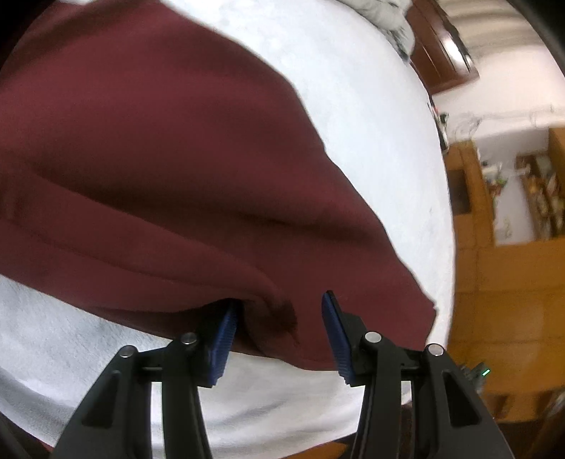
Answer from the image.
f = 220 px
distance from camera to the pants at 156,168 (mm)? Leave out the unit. 95
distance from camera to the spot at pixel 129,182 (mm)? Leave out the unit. 89
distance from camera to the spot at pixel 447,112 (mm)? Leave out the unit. 1358
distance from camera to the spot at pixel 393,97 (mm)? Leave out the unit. 428
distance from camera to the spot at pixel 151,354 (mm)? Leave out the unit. 64
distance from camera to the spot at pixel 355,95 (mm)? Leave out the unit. 275
